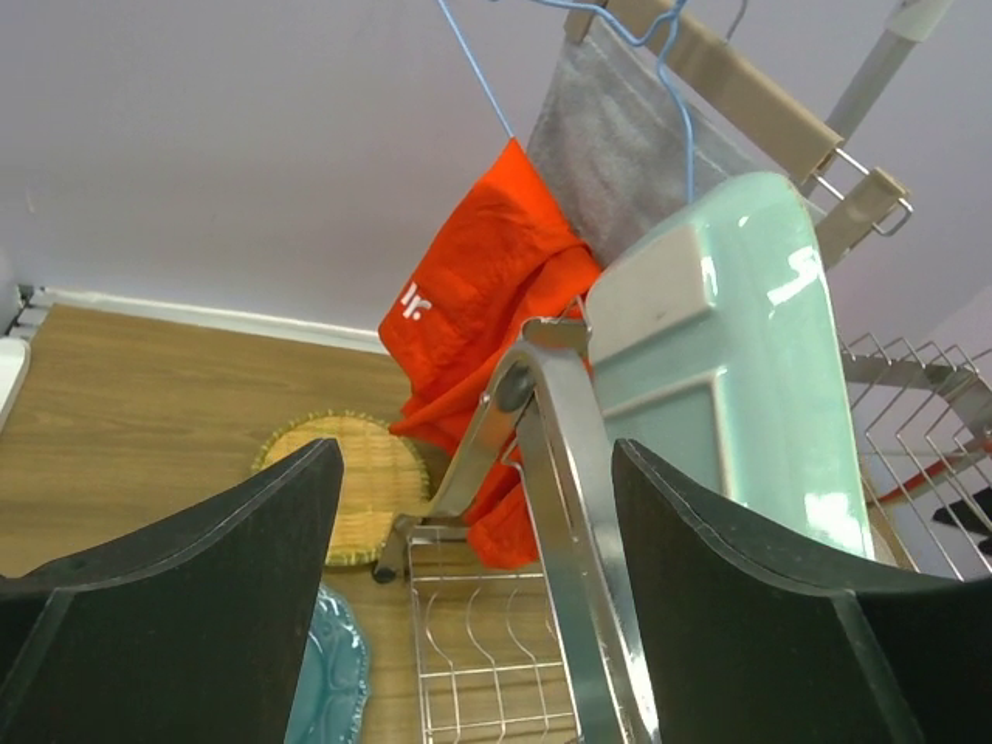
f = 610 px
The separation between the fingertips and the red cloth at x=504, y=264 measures 33.7 centimetres.
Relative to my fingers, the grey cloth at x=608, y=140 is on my right.
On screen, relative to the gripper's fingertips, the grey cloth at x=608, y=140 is higher.
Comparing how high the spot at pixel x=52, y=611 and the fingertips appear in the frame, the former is lower.
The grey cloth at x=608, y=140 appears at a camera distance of 42.7 centimetres.
